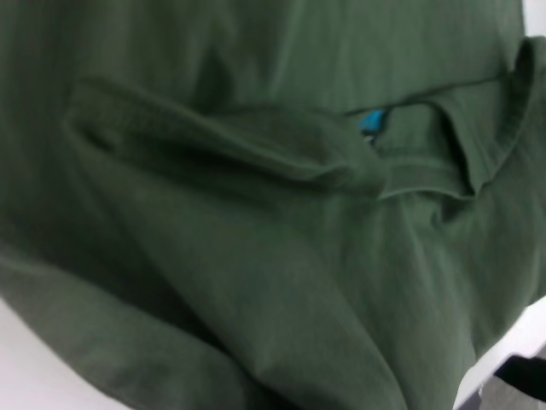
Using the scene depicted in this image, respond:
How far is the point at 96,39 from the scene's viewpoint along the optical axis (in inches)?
7.52
